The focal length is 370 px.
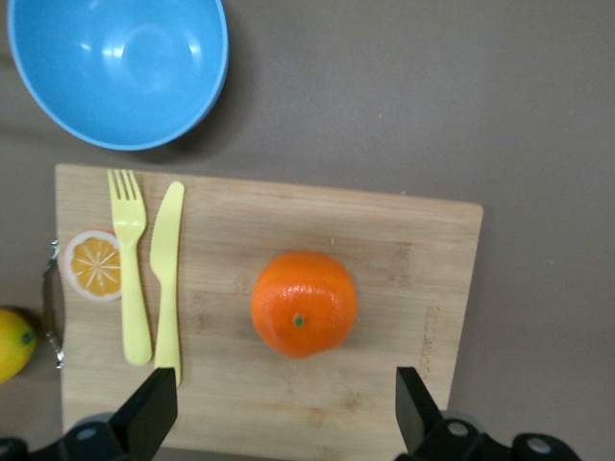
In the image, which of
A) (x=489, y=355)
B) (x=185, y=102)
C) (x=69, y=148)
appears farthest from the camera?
(x=489, y=355)

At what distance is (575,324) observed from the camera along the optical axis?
31.0 centimetres

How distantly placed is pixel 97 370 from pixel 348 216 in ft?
0.805

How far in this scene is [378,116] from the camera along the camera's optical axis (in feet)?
0.931

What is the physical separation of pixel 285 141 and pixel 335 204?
0.062m

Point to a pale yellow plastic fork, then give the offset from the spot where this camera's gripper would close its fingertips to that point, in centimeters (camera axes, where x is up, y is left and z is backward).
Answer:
(129, 259), offset (4.3, 13.0, -12.3)

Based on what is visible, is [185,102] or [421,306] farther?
[421,306]

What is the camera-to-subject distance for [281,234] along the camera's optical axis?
28.9 centimetres

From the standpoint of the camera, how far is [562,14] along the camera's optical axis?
270mm

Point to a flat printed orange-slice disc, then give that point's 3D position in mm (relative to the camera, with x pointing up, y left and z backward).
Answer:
[93,264], at (-24, 171, -291)

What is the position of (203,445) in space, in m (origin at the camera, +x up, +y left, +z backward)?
(-0.184, 0.094, -0.323)

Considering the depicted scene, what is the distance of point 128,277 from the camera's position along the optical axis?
11.42 inches

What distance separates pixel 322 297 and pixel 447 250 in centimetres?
11.4

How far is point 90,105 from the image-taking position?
25.6 cm

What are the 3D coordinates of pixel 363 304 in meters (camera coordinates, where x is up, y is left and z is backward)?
(-0.056, -0.042, -0.299)

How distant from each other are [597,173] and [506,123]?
83 mm

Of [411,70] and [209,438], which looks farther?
[209,438]

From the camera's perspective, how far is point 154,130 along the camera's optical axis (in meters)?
0.260

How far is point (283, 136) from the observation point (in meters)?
0.287
